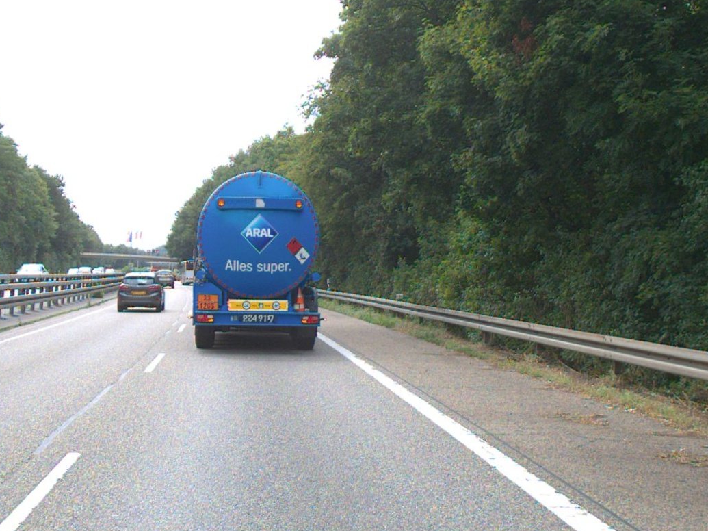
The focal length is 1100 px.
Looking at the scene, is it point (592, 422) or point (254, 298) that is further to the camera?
point (254, 298)

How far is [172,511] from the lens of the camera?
7.09m

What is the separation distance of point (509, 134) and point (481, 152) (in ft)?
8.97

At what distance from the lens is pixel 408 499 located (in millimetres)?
7604

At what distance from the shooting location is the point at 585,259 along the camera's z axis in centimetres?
2457

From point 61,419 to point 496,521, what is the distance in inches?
228

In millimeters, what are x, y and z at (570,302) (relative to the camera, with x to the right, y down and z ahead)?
(4945, 817, 25747)

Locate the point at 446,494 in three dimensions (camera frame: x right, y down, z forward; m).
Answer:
(0.65, 1.54, 7.87)

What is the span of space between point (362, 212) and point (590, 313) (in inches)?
1240

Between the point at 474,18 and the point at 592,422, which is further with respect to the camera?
the point at 474,18

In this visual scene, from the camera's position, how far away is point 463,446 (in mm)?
10177

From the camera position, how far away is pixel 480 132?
25100 mm

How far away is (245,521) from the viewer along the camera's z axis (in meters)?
6.92

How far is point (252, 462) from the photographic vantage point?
893cm

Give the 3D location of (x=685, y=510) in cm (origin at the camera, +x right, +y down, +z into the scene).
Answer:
(220, 155, 752)

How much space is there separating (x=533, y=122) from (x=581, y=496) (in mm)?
16164

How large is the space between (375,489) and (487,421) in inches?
158

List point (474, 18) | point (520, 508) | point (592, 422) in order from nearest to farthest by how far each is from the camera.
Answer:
point (520, 508) < point (592, 422) < point (474, 18)

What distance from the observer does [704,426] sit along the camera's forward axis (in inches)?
458

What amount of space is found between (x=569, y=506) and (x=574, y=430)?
3724 millimetres

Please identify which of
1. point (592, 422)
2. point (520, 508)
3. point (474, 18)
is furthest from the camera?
point (474, 18)

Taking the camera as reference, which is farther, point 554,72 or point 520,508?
point 554,72

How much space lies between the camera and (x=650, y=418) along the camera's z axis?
12416mm
